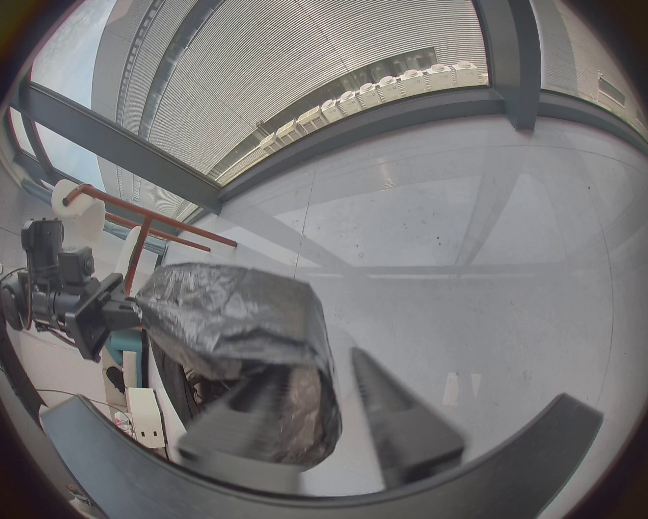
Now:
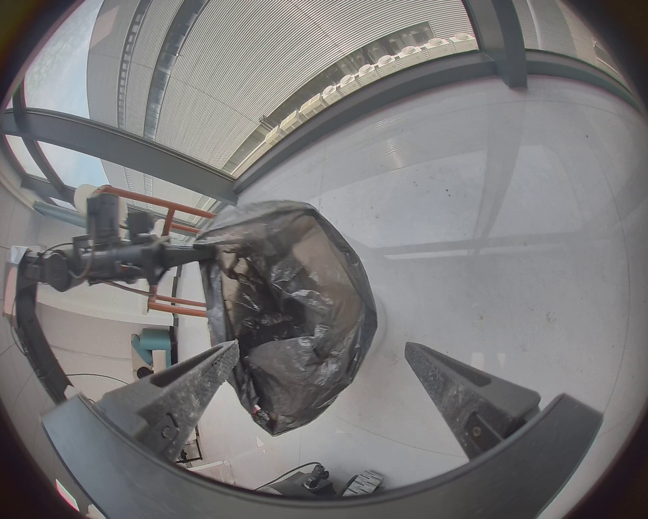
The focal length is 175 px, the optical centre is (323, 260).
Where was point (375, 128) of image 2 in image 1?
[371, 156]
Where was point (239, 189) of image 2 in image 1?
[224, 197]
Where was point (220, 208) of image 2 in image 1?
[205, 214]
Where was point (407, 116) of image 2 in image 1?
[406, 147]
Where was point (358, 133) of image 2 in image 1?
[353, 158]
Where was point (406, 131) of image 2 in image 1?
[403, 164]
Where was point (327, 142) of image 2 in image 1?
[319, 163]
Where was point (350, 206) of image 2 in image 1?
[336, 239]
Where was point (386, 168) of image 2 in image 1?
[378, 202]
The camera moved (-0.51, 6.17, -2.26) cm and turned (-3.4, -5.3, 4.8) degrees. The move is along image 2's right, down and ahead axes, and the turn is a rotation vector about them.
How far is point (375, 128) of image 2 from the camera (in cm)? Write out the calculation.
Match in image 1: (371, 156)
Lens distortion: too large to triangulate
Depth ≈ 45.2 cm
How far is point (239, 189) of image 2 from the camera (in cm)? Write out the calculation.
Match in image 1: (224, 197)
Lens distortion: too large to triangulate
Depth ≈ 103.1 cm
